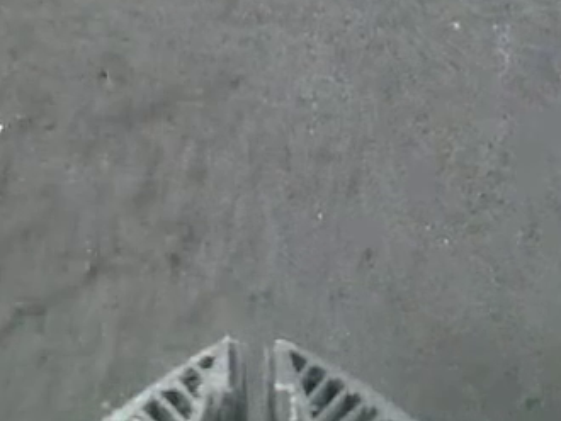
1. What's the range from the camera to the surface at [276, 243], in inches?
Approx. 7 in
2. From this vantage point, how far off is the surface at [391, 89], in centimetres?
Approx. 20 cm
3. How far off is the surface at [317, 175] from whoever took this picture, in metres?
Approx. 0.19 m
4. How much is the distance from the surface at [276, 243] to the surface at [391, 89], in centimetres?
Approx. 5 cm
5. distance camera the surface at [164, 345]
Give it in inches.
Approx. 7 in
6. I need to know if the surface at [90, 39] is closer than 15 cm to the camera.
No
